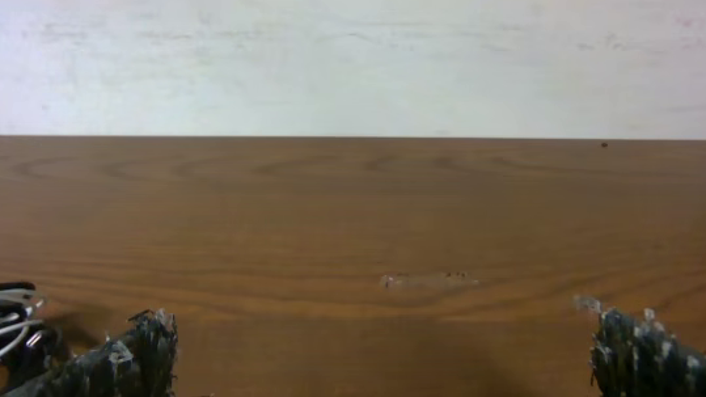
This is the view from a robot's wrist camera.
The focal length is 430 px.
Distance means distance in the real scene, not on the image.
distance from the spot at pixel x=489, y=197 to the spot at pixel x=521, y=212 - 4.2 cm.
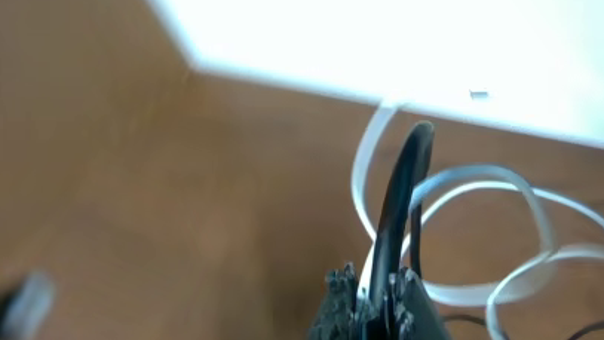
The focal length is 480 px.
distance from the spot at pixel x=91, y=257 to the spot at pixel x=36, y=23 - 38.5 cm.
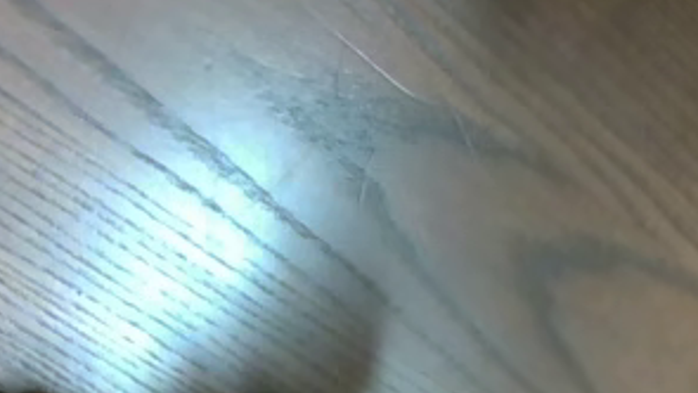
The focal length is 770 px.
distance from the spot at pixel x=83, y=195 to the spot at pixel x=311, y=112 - 8.9 cm.
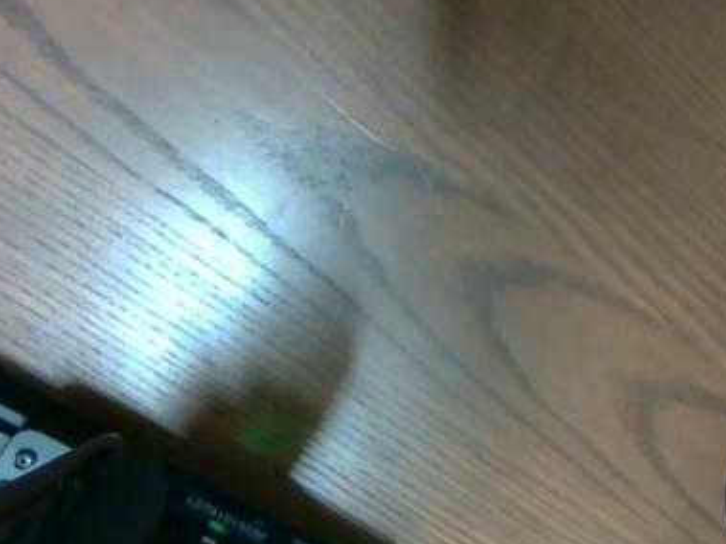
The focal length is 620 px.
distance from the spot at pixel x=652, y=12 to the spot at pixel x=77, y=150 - 25.8 cm.
